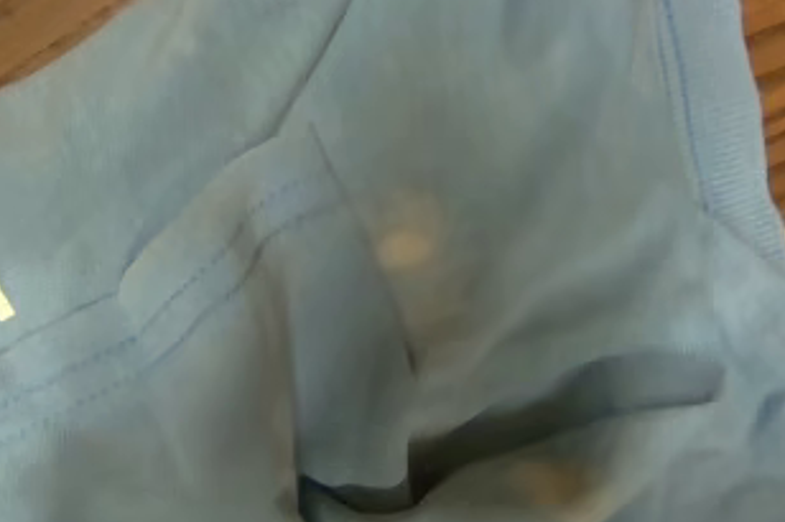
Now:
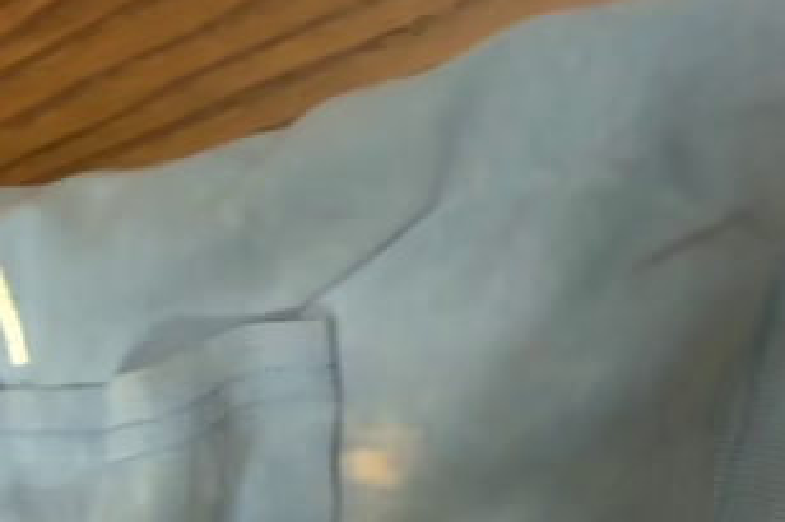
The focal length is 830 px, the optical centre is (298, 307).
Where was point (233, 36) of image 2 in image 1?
out of view
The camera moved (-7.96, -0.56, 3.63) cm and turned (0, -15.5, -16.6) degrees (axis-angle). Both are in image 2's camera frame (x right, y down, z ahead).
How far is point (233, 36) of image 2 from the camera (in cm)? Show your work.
Same point in image 1: out of view, so can't triangulate
Depth by eye ≈ 17.5 cm
